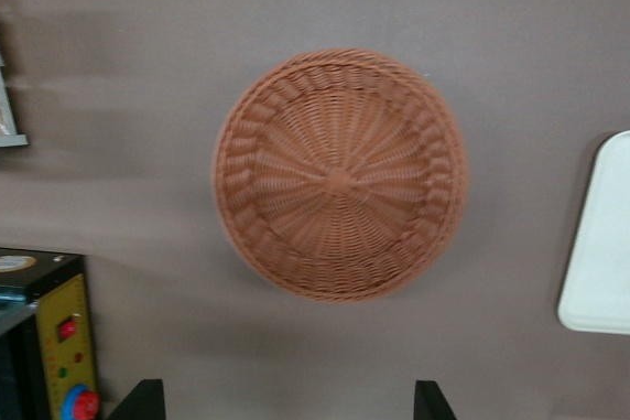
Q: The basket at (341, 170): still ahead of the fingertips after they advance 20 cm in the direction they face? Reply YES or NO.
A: YES
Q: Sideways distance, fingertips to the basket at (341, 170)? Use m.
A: Right by 0.036 m
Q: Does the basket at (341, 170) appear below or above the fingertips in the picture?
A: Above
